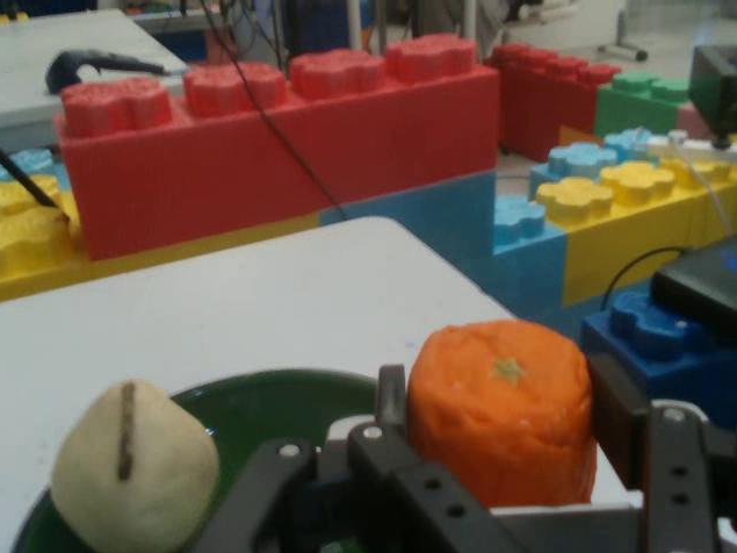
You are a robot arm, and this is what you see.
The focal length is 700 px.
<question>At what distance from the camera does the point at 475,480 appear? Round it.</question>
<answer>The point at 475,480 sits about 15cm away.</answer>
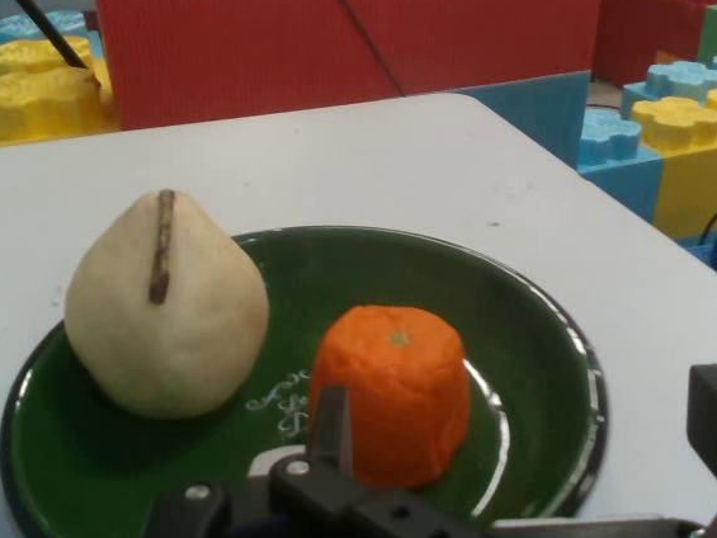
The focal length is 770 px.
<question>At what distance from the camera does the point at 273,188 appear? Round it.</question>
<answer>The point at 273,188 sits about 51cm away.</answer>
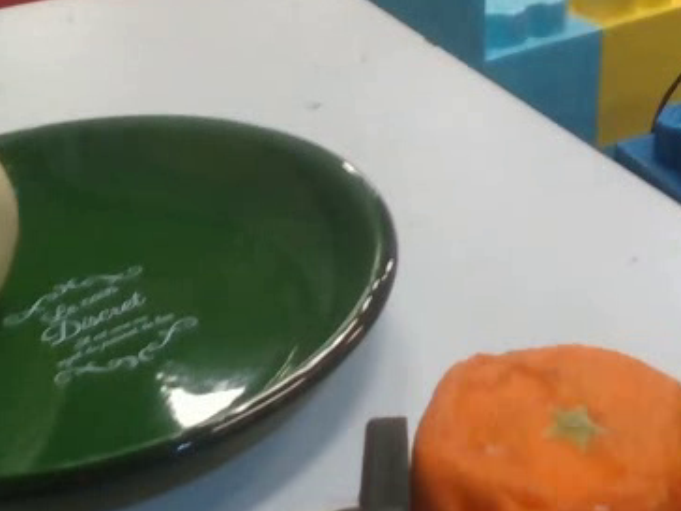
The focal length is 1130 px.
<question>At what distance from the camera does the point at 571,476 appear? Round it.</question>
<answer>The point at 571,476 sits about 15cm away.</answer>
